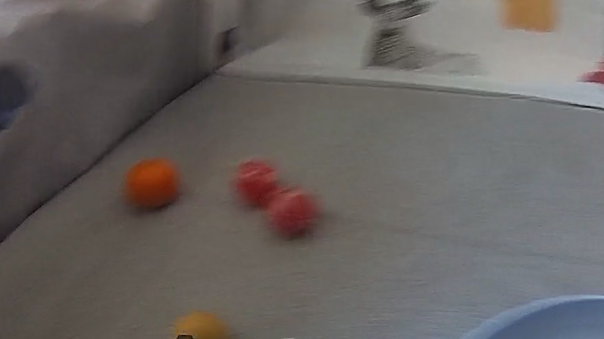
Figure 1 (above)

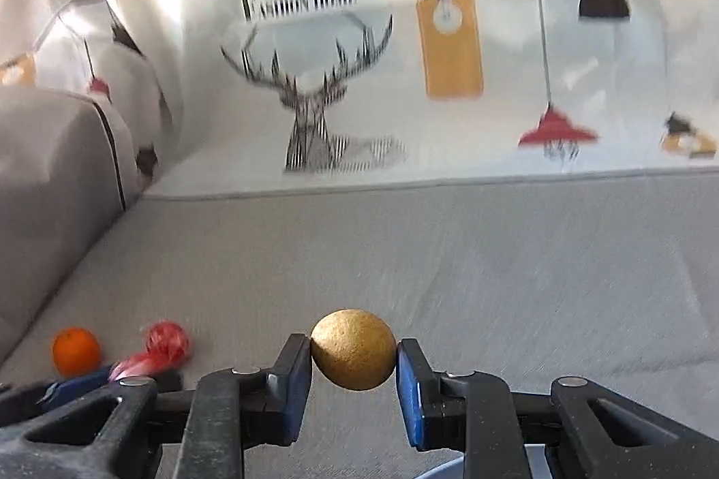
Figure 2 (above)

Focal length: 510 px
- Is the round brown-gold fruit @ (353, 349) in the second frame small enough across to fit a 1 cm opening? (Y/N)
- N
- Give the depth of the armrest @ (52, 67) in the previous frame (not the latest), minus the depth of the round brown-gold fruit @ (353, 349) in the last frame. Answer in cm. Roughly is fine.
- 23 cm
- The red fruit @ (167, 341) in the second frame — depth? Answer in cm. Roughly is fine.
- About 33 cm
